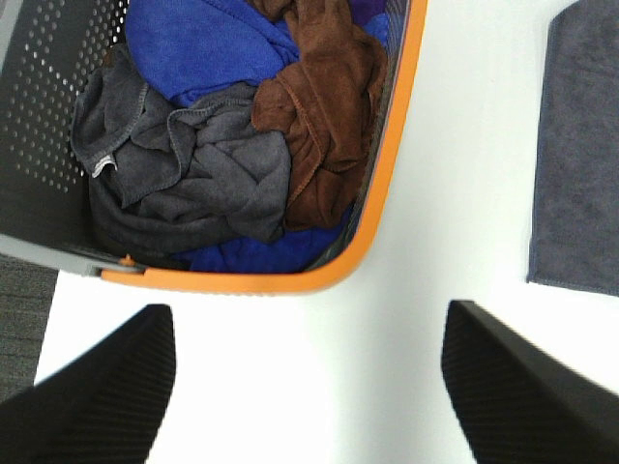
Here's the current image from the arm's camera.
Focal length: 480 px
Operator: Which side of the fingers is the blue cloth seen at <244, 255> on, and how far over?
a. 5 cm to the left b. 5 cm to the right
Robot: a
Operator: Does the TCP fall short of the dark grey towel seen at <574, 242> after 14 cm along its heading?
a. No b. Yes
Robot: b
Operator: To reach the brown cloth seen at <321, 101>, how far do I go left or right, up or down, forward or back (cm)? Roughly is fine.
Robot: 2 cm to the right / 2 cm up / 29 cm forward
Operator: Does the end effector need a leftward or rightward shift to align with the dark grey towel seen at <574, 242>?
a. left b. right
Robot: b
Operator: would 20 cm of forward travel leave the gripper short of the blue cloth seen at <244, 255>
a. No b. Yes
Robot: b
